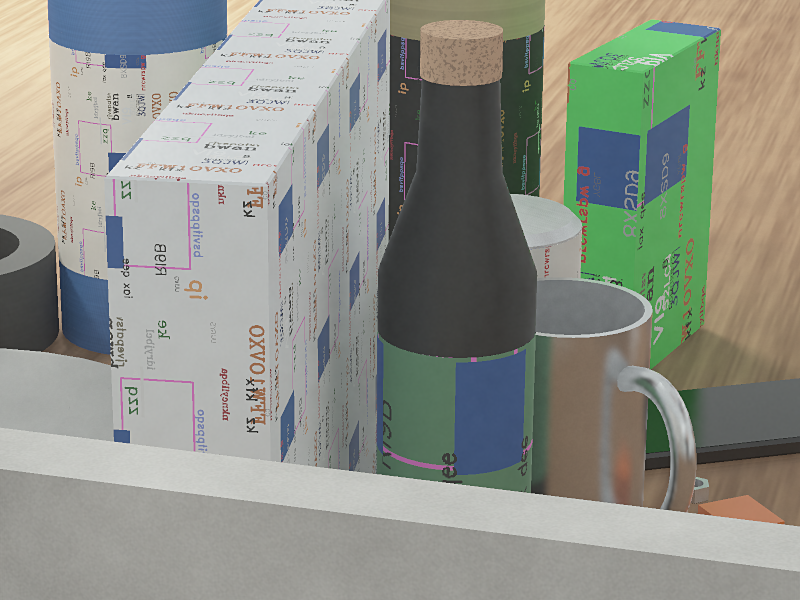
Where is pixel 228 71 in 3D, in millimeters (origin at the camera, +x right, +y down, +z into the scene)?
(-63, -85, 859)

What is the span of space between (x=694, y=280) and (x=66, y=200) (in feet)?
1.050

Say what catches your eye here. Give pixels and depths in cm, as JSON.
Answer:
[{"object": "bottle", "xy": [457, 285], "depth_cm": 84.4}]

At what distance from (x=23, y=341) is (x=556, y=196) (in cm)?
39.7

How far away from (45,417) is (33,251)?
0.130 meters

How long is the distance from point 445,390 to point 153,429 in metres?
0.136

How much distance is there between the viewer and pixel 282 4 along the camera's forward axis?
0.963m

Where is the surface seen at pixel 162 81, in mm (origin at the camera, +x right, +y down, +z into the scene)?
(-114, -105, 1116)

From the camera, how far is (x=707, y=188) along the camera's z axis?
3.867 ft

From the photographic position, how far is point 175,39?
3.649 feet

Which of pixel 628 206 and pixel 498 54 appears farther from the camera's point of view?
pixel 628 206

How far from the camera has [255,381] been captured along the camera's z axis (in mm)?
752

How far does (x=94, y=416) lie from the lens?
1060 mm

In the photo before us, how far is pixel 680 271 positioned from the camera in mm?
1164

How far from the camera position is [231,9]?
1885 millimetres

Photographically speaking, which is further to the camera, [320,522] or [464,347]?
[464,347]

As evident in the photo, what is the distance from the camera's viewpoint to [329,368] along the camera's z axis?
2.873 feet

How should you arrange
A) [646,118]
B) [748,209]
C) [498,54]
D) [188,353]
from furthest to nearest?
[748,209]
[646,118]
[498,54]
[188,353]
